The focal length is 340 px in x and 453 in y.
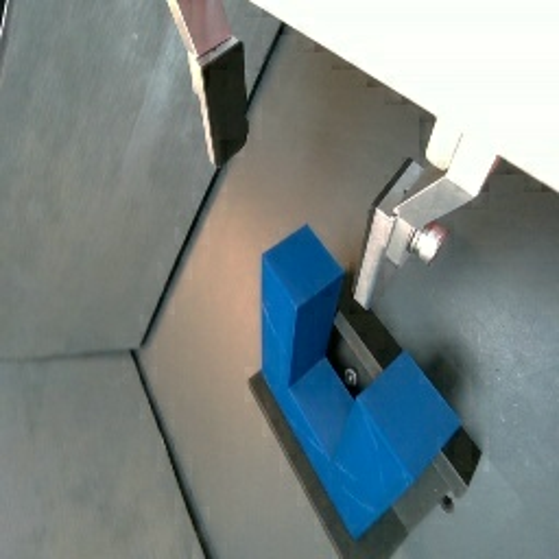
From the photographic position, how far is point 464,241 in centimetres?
20.0

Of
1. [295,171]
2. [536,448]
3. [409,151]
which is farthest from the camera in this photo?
[295,171]

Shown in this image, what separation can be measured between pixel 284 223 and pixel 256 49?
0.12 metres

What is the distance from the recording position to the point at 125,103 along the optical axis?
31.1cm

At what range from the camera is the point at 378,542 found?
20.2 cm

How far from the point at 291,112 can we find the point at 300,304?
167 mm

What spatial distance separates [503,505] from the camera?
18.2 cm

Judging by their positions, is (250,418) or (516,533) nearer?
(516,533)

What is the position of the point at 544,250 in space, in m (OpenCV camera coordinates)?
(0.142, -0.011, 0.176)

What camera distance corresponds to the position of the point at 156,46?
0.968 ft

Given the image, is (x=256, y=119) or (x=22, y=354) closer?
(x=256, y=119)

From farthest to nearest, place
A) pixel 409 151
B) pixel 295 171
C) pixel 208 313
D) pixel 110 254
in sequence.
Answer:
pixel 110 254 > pixel 208 313 > pixel 295 171 > pixel 409 151

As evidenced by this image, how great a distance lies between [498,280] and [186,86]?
0.878ft

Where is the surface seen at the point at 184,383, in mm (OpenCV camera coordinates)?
(-92, 81, 352)

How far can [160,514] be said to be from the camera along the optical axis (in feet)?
1.07

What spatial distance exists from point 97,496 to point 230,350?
0.18 metres

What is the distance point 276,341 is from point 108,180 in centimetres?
23.8

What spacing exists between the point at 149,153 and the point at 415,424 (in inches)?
11.46

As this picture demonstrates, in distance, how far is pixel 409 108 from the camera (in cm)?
22.3

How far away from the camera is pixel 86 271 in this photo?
36.8cm

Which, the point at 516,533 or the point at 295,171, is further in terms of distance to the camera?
the point at 295,171

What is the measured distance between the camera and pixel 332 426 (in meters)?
0.20

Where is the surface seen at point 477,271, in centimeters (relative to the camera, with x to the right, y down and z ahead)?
(11.8, -0.3, 19.5)
